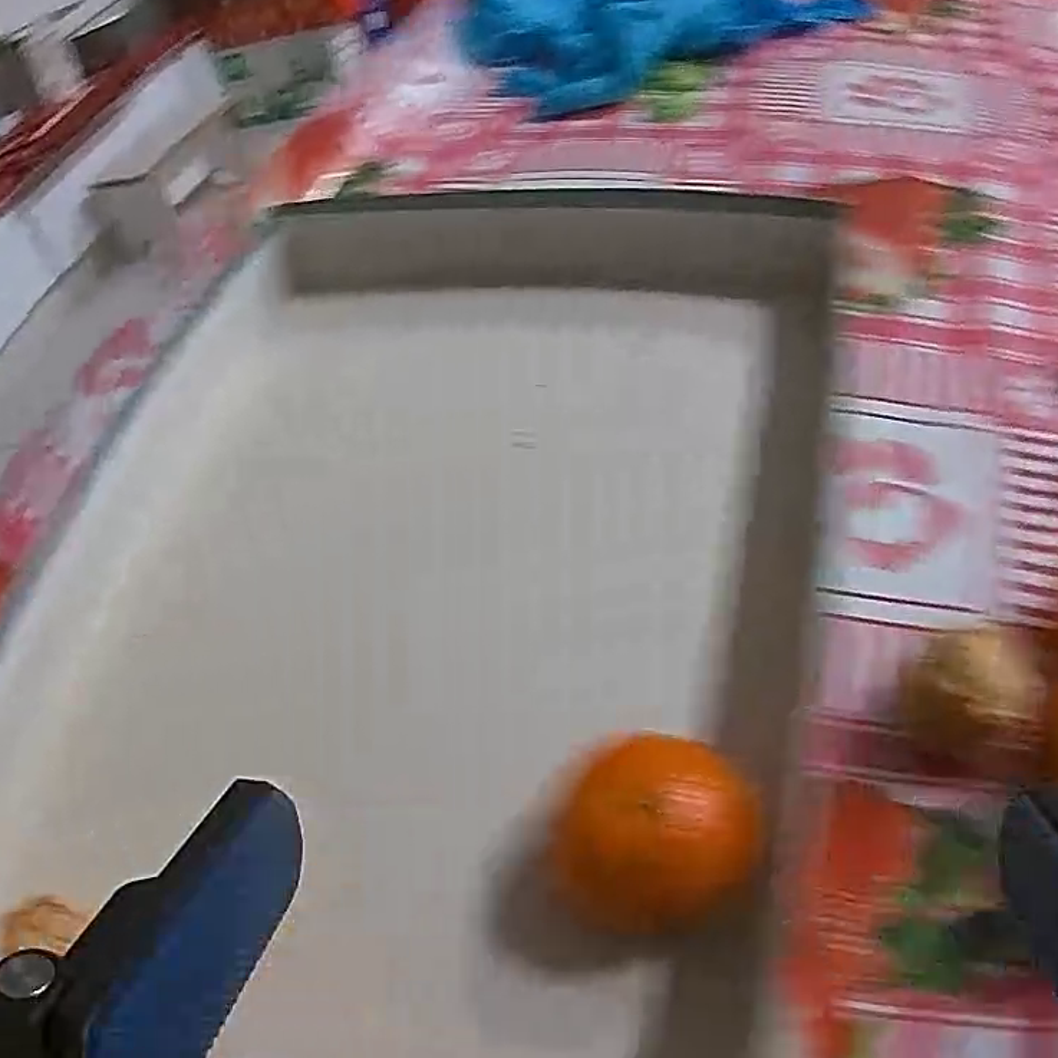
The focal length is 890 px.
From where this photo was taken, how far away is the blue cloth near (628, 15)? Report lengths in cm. 38 cm.
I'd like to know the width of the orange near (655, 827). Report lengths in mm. 39 mm.
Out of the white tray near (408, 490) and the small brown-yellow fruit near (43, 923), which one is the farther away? The white tray.
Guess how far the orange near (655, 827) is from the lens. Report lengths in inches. 6 in.
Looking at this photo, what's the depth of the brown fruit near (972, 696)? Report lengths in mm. 170 mm.
